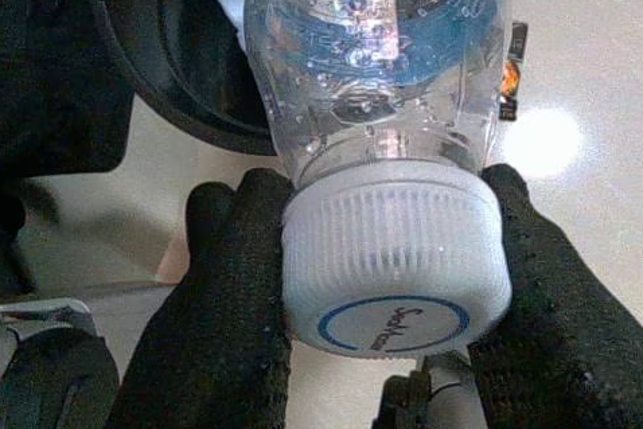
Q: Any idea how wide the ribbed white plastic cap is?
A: 28 millimetres
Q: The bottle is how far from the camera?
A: 95 millimetres
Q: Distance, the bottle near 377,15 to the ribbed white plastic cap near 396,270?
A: 50 millimetres
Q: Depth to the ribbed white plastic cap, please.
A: 63 millimetres
